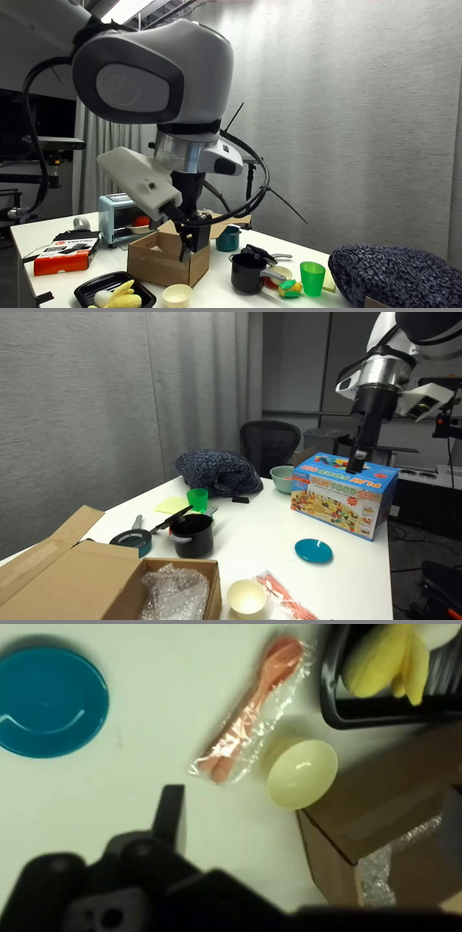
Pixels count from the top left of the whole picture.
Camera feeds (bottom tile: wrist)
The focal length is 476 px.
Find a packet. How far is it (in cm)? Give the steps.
Position in the image: (250, 713)
Opposite edges: (211, 781), (301, 638)
Span in the image = sqrt((301 - 211)**2 + (781 - 638)**2) = 169 px
True span ~ 16.6 cm
Depth = focal length * true span / span in the image = 476 * 16.6 / 169 = 46.8 cm
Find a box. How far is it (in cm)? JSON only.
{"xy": [406, 792], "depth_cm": 50.2}
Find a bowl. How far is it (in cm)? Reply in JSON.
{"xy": [303, 774], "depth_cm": 51.5}
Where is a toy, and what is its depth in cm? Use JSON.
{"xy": [382, 660], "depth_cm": 44.4}
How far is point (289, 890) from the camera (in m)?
0.62
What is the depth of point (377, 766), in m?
0.55
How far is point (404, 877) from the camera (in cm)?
59.6
